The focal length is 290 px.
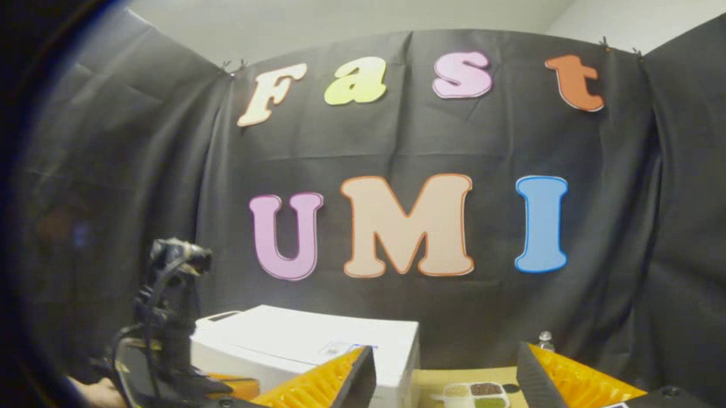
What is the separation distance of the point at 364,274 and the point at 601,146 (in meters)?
0.854

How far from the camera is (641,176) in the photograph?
537 mm

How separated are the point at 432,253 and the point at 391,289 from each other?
0.166 m

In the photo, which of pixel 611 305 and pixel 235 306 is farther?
pixel 235 306

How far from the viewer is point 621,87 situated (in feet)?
1.871

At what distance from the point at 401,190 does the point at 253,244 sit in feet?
1.754

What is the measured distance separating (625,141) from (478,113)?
49.2 centimetres

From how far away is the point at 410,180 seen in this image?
0.781 meters

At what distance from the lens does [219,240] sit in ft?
3.130

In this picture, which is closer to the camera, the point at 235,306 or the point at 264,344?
the point at 264,344

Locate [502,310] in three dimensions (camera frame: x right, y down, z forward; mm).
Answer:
(379, 340, 665)

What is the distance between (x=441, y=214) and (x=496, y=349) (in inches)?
19.26

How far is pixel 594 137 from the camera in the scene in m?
0.624

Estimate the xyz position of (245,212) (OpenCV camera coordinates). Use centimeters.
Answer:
(-41.6, 2.2, 93.0)

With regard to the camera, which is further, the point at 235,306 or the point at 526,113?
the point at 235,306

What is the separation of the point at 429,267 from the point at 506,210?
11.00 inches

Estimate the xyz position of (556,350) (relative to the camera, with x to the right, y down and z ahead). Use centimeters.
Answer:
(56.1, 51.2, 59.6)

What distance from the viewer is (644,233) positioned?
0.525 metres

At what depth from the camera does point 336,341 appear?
0.463 m

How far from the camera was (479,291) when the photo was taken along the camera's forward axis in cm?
69.1

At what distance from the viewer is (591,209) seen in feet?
2.020
